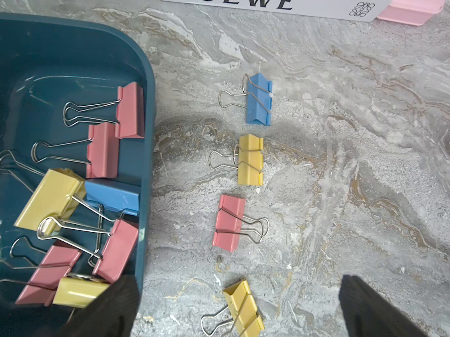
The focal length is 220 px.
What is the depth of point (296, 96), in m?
0.275
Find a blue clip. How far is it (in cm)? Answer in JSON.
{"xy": [117, 195], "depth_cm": 21.6}
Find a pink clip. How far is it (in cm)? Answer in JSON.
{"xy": [130, 109], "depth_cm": 22.5}
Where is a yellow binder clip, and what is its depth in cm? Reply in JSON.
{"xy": [241, 306], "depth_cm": 22.3}
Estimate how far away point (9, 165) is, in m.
0.216
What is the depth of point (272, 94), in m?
0.267
